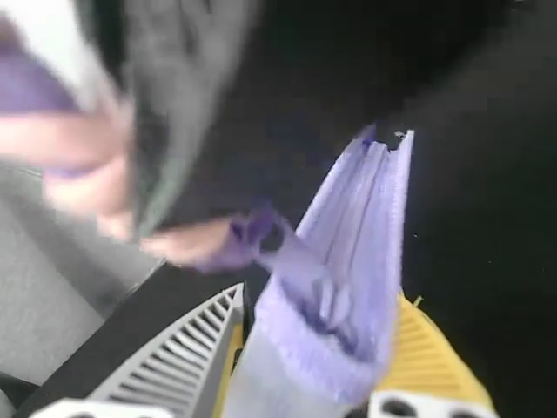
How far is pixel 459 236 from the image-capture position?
31.1 cm

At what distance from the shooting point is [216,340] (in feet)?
0.307

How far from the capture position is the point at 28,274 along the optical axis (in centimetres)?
53.0

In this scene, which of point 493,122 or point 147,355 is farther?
point 493,122

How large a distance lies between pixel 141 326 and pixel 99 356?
0.174ft

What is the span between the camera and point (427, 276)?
29.8cm

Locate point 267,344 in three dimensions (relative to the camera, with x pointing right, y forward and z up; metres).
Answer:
(0.000, 0.108, -0.038)

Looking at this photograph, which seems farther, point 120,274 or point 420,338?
point 120,274

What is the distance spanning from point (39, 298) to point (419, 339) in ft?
1.873

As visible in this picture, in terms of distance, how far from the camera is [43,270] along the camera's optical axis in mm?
541

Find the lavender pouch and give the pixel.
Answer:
(352, 253)

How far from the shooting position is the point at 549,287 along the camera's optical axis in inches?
9.85

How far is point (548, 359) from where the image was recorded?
0.730 ft

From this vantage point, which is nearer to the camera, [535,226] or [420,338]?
[420,338]

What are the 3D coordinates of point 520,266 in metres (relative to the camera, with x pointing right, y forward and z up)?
(0.171, 0.271, -0.042)

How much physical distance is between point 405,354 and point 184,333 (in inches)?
2.00

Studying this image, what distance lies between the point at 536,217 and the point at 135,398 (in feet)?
1.021

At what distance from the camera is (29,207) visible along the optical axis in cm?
53.7
